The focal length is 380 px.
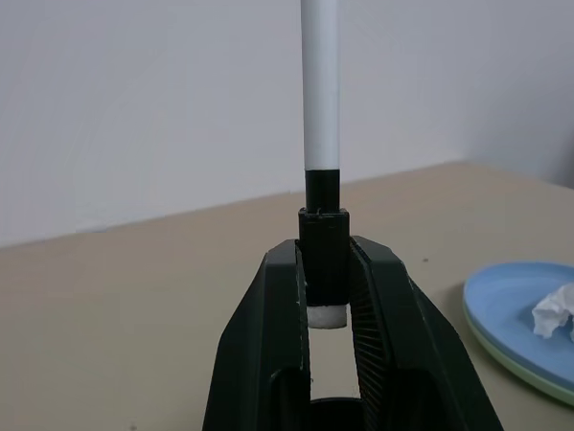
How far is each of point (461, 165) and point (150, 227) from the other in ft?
2.073

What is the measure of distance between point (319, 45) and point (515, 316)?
0.310 m

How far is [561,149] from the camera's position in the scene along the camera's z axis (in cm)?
85.7

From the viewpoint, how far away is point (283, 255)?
0.082 meters

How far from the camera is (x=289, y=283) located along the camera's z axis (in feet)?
0.235

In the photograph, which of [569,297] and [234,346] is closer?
[234,346]

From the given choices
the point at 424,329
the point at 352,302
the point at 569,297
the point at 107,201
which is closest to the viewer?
the point at 424,329

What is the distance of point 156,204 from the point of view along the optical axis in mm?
530

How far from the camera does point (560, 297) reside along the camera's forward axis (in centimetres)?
29.1

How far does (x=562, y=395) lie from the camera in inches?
9.21

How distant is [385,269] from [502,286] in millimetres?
323

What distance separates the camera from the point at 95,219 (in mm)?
505

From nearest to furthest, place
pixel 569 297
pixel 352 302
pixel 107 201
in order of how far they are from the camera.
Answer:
pixel 352 302
pixel 569 297
pixel 107 201

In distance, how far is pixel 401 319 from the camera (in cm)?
6.4

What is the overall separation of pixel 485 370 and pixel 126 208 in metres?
0.458

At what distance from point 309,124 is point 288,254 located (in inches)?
1.27

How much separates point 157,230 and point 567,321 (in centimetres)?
44.3

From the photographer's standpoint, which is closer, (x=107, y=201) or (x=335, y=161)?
(x=335, y=161)

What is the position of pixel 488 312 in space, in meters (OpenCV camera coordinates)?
(0.168, 0.081, 0.307)

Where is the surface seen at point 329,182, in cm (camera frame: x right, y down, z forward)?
(1.0, -0.8, 9.3)

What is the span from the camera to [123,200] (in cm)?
51.0

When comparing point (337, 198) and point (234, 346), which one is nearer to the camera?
point (234, 346)

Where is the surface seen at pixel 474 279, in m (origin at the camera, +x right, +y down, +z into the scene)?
(0.169, 0.058, 0.333)
